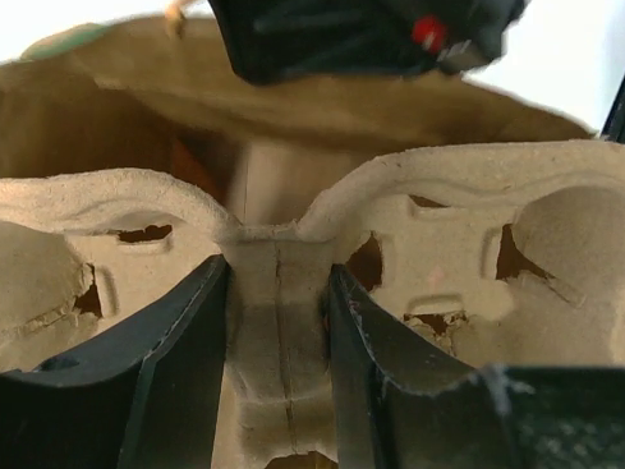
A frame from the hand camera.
Pixel column 545, row 455 further away than the pulp carrier at column 579, row 234? No
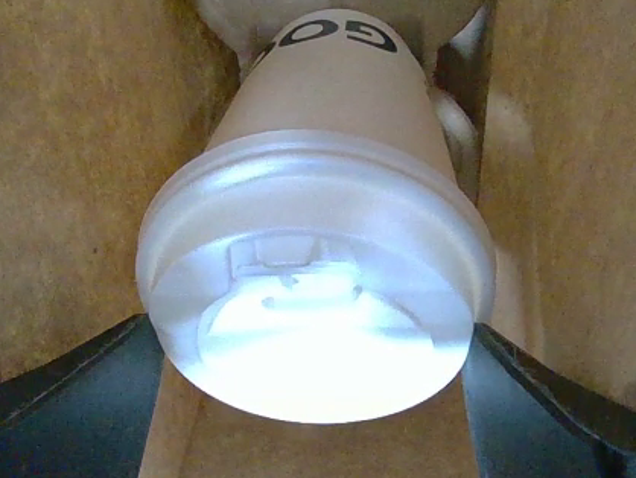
The takeout coffee at column 311, row 302 further away than pixel column 148, row 136? No
